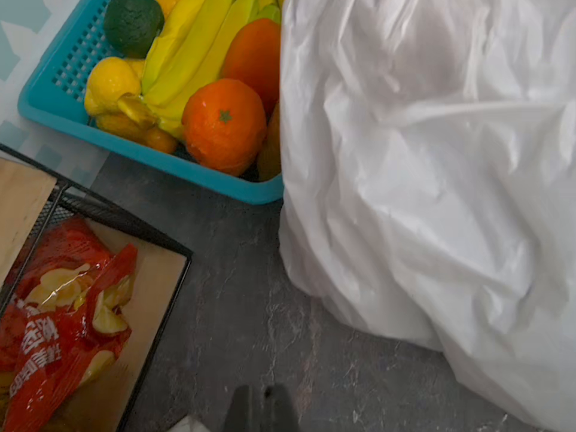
Depth comparison between the spot at pixel (176,390) and the spot at pixel (450,245): which is farther? Tell me briefly.
The spot at pixel (176,390) lies farther out.

what depth is the spot at pixel (360,268) at
Tell me briefly.
Somewhere near 193 mm.

How much distance separates the camera from the spot at pixel (484,243)? Tell me briefly.
It's roughly 145 mm from the lens.

Would the spot at pixel (112,399) be farther from the viewpoint than the spot at pixel (289,133)? Yes or no?
Yes.

Estimate the camera's range to the spot at pixel (567,88). Tell me briefly.
Close to 121 mm.

